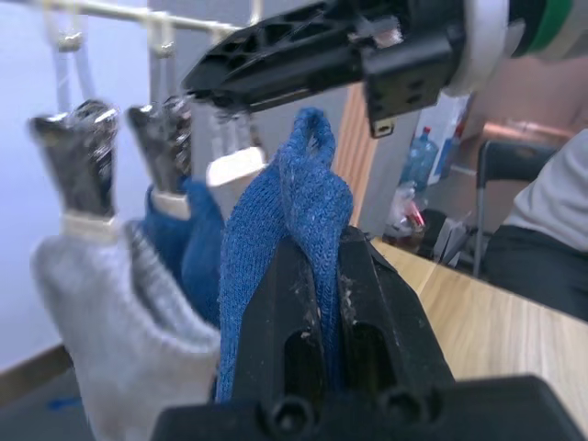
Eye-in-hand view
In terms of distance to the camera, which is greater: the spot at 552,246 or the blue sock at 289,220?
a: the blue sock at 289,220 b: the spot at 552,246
b: the spot at 552,246

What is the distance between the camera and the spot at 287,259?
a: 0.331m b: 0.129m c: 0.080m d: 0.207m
c: 0.080m

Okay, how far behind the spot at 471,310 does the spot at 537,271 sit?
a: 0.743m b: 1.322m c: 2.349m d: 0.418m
d: 0.418m

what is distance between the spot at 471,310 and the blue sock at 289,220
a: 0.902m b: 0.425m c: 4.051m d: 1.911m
b: 0.425m

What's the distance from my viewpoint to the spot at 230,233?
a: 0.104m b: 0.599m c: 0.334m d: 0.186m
a: 0.104m

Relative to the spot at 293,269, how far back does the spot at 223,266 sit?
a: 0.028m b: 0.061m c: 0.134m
a: 0.028m

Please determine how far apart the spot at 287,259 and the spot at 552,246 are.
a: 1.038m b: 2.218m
a: 1.038m

